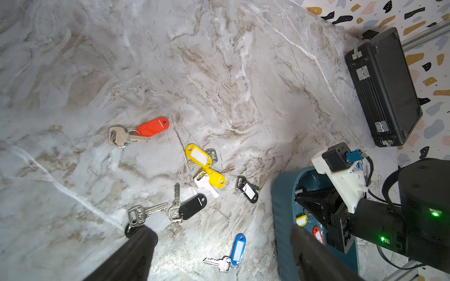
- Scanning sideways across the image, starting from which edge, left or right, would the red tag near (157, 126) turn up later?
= right
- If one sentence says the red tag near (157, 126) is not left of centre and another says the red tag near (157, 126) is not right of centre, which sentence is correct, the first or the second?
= the second
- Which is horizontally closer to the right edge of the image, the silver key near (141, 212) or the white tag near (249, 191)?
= the white tag
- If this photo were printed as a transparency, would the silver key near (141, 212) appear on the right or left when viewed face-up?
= left
